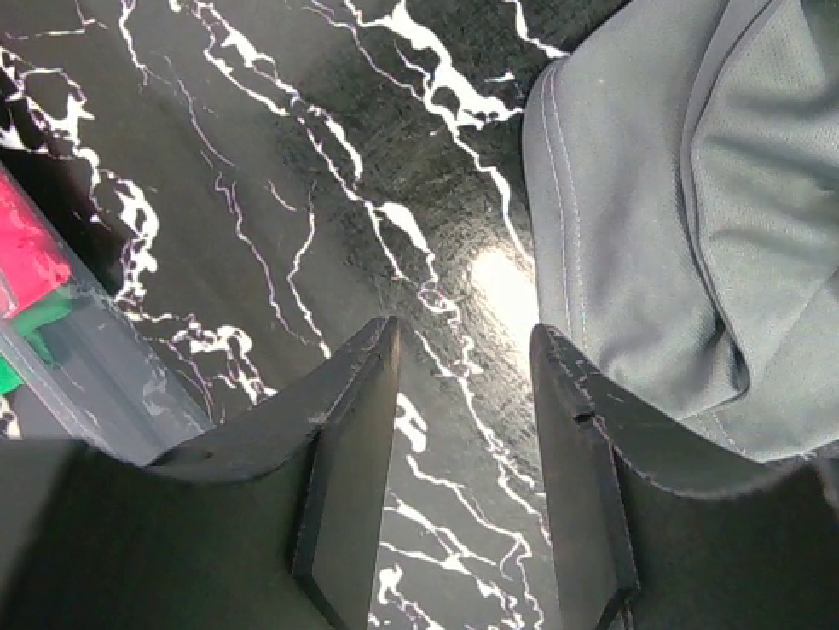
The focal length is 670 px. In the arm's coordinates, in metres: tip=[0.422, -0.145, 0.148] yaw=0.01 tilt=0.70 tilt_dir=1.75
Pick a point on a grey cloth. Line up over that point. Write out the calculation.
Grey cloth: at (771, 157)
Going straight down, the gripper lands at: (512, 244)
Offset right in the picture ≈ 0.089 m
Offset up in the picture ≈ 0.039 m
Picture right, in the arm's axes = (cos(yaw), sin(yaw)) = (cos(0.01), sin(0.01)) = (1.000, 0.010)
Picture up, in the arm's axes = (-sin(yaw), cos(yaw)) = (-0.010, 1.000)
Move = offset right × picture right + offset up × picture up = 0.089 × (1.000, 0.010) + 0.039 × (-0.010, 1.000) = (0.089, 0.040) m
Target = tip + move = (0.422, -0.145) + (0.089, 0.040) = (0.511, -0.105) m
Length of the move = √(0.089² + 0.040²) = 0.098 m
Lined up already (within 0.02 m)? 0.098 ≥ 0.02, so no
